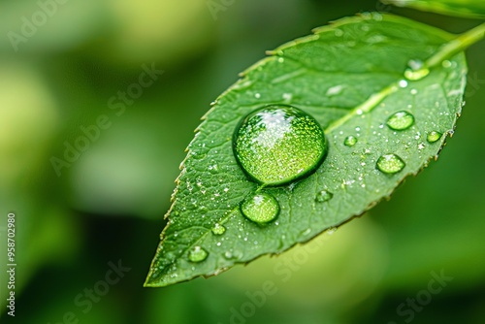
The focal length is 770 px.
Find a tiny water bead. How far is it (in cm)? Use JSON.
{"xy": [278, 145], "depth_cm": 6.5}
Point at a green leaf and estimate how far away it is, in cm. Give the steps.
Position in the image: (343, 109)
Opposite edges: (145, 283), (451, 36)
Span in pixels = √((451 − 145)² + (283 − 36)²) = 393 px
True span ≈ 3.3 cm
Distance from the camera = focal length × true span / span in pixels = 770 × 3.3 / 393 = 6.5 cm
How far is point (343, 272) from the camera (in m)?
0.096
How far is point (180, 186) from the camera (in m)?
0.061
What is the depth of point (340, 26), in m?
0.069
